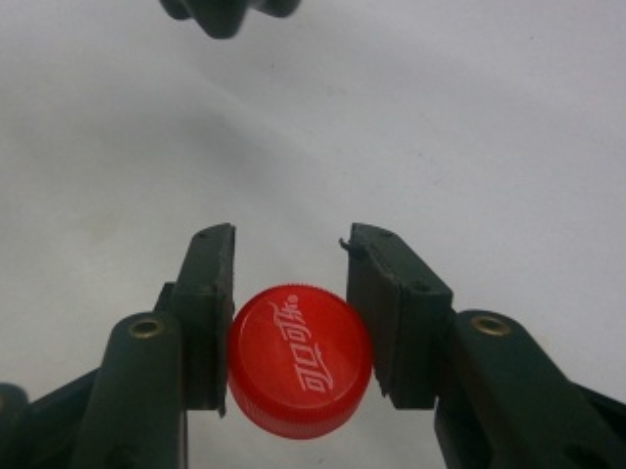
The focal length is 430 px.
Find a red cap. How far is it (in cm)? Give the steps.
Location: (298, 339)
Opposite edges: (300, 286), (300, 438)
Size in the image = 438 − 286 = 152 px
Real size ≈ 2.5 cm
Depth = focal length × real size / size in the image = 430 × 2.5 / 152 = 7.1 cm
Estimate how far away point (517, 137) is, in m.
0.206
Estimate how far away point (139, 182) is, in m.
0.210
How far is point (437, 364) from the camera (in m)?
0.068
